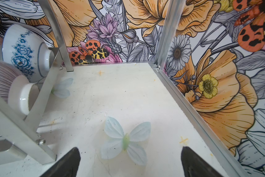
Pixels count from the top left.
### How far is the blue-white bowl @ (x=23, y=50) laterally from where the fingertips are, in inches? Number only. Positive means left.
+7.8

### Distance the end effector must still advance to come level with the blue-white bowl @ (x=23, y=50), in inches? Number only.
5.8

